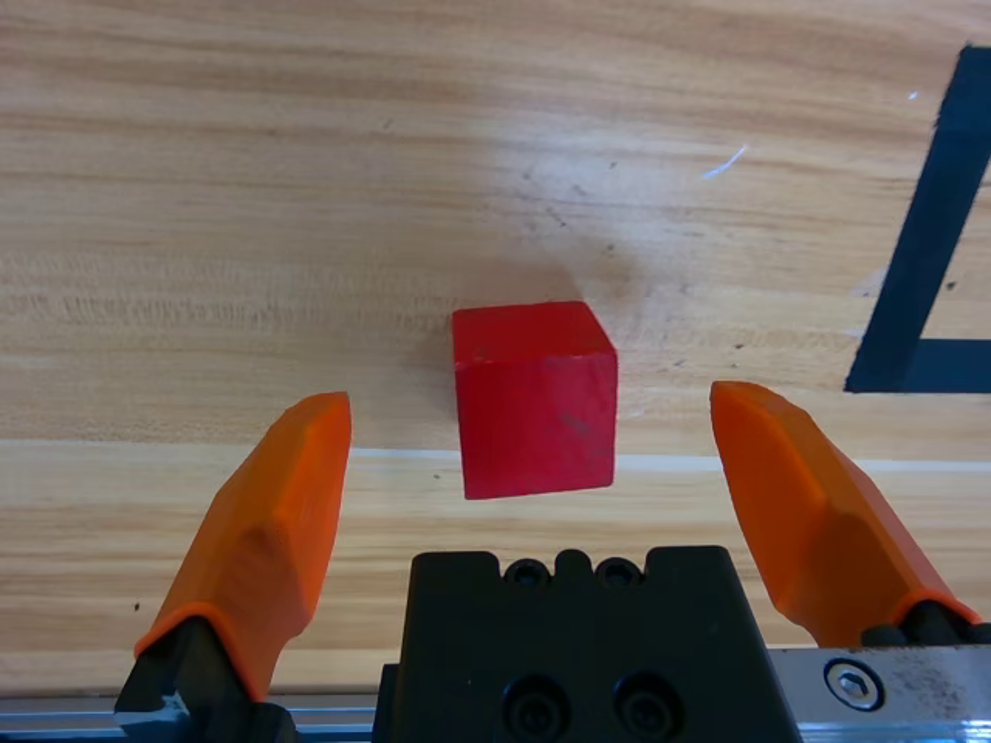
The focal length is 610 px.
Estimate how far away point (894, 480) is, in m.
0.222
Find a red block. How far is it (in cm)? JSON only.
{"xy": [534, 397], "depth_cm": 14.9}
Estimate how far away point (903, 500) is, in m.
0.227
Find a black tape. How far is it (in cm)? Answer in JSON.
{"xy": [929, 263], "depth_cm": 18.7}
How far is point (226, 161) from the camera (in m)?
0.159
